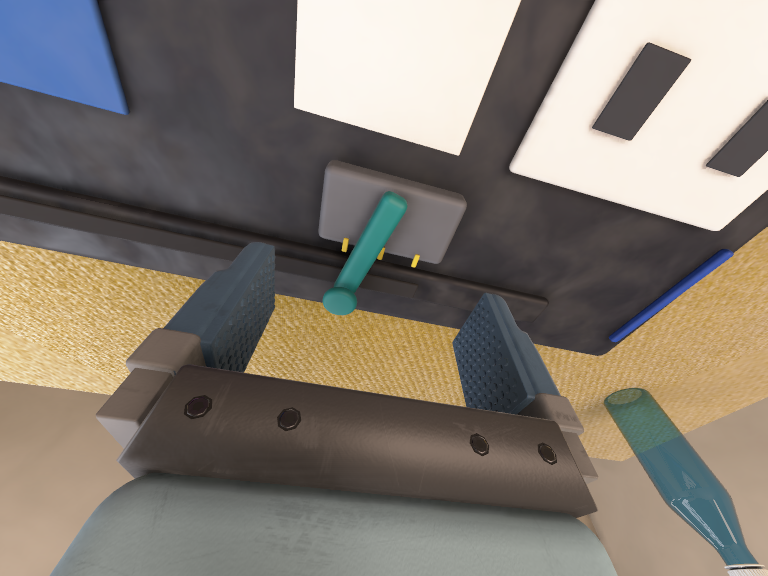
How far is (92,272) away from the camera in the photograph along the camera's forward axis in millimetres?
313

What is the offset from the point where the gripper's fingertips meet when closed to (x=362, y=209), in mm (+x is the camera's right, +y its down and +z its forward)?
(-11, -61, 58)

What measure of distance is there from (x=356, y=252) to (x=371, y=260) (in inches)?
0.49

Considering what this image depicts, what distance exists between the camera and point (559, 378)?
0.432 meters

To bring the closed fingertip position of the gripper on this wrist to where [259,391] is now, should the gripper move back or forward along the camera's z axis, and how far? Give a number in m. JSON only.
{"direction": "back", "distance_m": 0.072}

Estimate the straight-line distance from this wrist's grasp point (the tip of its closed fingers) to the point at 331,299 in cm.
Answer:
9.2

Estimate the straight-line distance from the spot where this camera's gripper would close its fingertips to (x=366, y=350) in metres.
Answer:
0.278

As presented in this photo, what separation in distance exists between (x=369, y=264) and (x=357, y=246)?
0.017 m

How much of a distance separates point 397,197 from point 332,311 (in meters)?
0.105

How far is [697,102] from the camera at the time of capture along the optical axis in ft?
0.515

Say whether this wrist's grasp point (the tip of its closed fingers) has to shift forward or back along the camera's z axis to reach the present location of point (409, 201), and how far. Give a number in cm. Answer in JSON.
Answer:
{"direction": "forward", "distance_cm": 5.4}

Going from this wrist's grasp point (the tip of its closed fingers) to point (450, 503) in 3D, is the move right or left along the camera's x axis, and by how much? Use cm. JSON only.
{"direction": "right", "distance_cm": 1.7}

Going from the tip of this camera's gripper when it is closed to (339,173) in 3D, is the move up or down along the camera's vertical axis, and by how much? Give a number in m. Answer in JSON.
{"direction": "up", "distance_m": 0.080}

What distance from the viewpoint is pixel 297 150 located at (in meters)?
0.184

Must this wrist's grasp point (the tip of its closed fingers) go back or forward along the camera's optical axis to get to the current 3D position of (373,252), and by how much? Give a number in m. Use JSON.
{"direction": "forward", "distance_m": 0.065}

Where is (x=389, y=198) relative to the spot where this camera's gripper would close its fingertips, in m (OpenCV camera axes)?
(0.007, -0.063, 0.041)

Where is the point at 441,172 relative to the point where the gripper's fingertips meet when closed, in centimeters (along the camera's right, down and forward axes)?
(4.5, -8.8, 6.1)

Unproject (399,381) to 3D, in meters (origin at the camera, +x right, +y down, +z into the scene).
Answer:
(0.025, 0.154, 0.446)

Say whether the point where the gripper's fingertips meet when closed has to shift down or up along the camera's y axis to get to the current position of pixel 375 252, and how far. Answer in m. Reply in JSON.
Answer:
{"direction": "up", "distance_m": 0.032}

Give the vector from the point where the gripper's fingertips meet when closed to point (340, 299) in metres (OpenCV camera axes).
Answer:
(-0.031, 0.003, 0.084)
